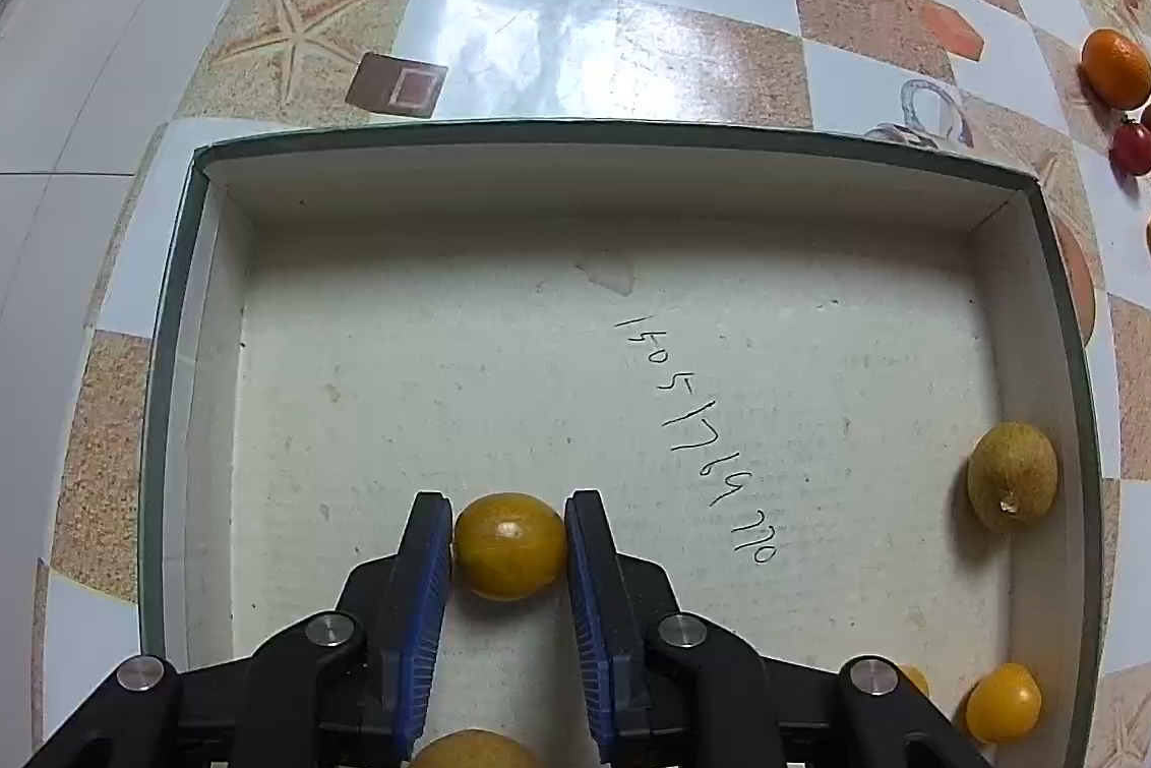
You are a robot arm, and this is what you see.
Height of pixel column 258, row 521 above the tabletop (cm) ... 0.0
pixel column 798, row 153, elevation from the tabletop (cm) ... 2.8
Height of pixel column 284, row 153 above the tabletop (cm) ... 3.0
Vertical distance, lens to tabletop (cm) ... 13.4
